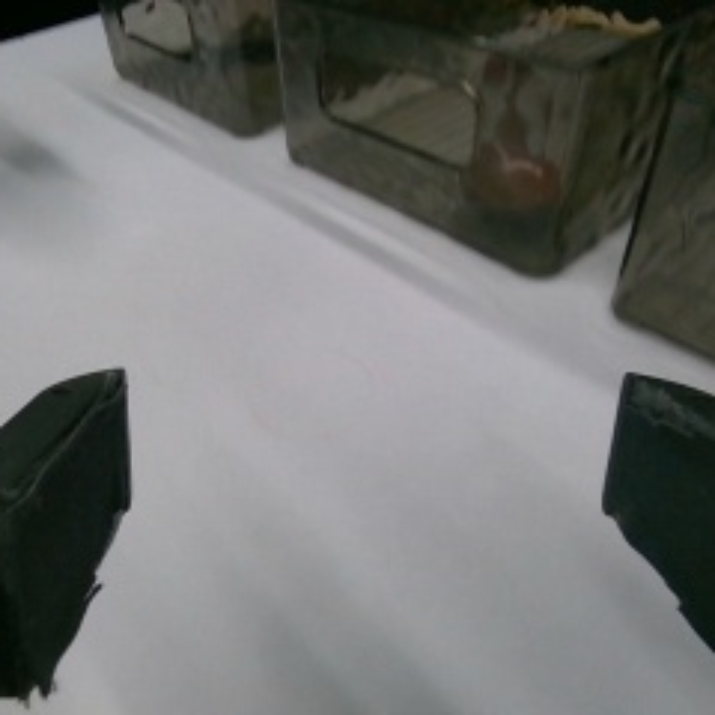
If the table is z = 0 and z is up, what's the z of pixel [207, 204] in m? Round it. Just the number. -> 0.00
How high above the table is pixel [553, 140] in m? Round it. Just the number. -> 0.05
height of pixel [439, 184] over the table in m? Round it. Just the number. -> 0.02
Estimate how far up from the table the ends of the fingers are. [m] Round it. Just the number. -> 0.06
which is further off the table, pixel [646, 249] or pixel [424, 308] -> pixel [646, 249]
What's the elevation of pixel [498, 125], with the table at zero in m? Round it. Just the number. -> 0.05
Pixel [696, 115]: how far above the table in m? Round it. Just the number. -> 0.07
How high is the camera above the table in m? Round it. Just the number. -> 0.15
